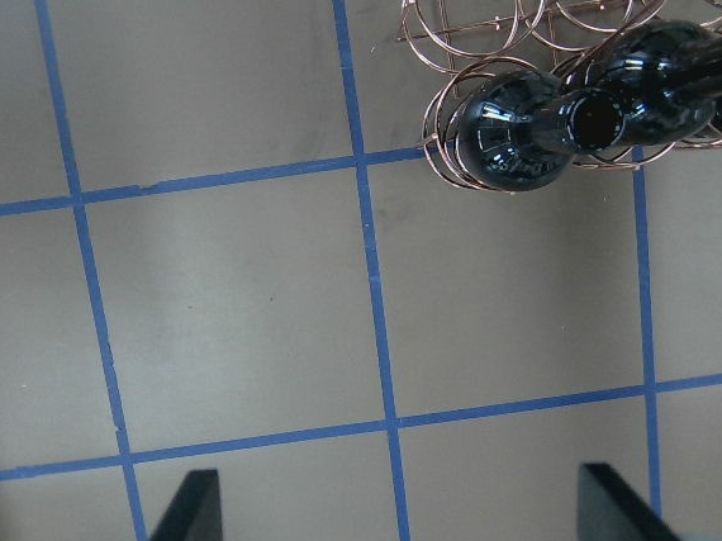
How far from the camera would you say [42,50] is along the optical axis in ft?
1.567

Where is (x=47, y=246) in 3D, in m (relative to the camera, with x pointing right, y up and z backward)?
(-0.272, 0.021, -0.504)

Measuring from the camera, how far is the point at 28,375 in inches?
20.55

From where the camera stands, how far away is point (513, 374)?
53.5 centimetres

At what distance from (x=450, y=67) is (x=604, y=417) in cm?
34.5

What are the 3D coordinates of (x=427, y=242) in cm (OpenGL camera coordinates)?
(5.8, 2.4, -51.3)

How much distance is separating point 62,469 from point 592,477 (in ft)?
1.751

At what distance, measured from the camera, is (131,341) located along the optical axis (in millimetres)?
520

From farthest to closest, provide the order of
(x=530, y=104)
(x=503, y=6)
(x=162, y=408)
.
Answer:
(x=162, y=408)
(x=503, y=6)
(x=530, y=104)

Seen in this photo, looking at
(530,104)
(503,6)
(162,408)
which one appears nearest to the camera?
(530,104)

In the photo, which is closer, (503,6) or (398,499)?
(503,6)

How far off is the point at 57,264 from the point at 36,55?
176 millimetres

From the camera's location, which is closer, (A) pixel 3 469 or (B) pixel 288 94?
(B) pixel 288 94

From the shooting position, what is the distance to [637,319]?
1.738 feet

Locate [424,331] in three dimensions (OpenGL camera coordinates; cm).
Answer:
(5.7, -5.4, -52.6)

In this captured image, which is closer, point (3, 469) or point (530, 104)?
point (530, 104)

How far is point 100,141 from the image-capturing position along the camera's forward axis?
1.611ft

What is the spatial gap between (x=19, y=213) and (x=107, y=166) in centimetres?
8.7

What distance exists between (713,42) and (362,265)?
328mm

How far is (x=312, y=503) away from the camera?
0.549m

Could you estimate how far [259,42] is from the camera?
482 mm

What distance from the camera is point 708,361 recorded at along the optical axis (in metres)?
0.538

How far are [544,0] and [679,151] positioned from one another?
17.7cm
